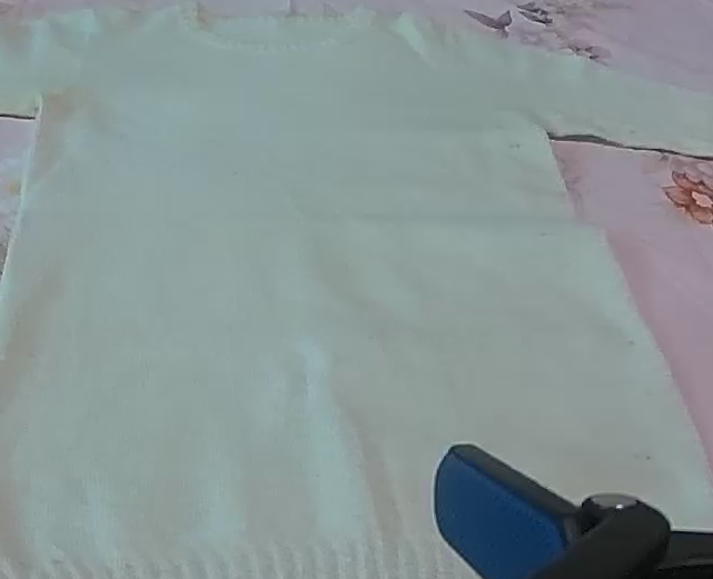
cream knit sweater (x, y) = 301,278
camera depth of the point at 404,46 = 666mm.
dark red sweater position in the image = Not found.
